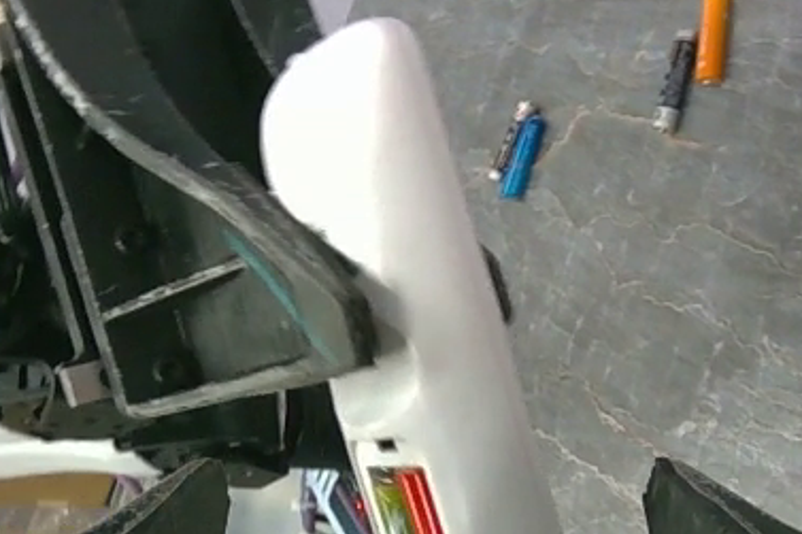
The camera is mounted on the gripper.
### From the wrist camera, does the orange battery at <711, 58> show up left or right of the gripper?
Right.

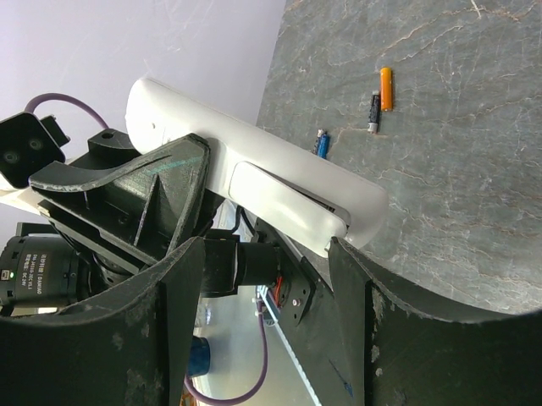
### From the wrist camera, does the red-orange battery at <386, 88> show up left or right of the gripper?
Right.

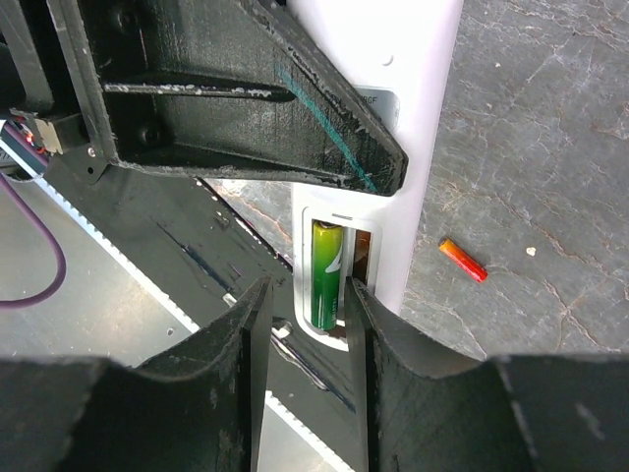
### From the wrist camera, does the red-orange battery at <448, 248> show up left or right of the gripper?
Right.

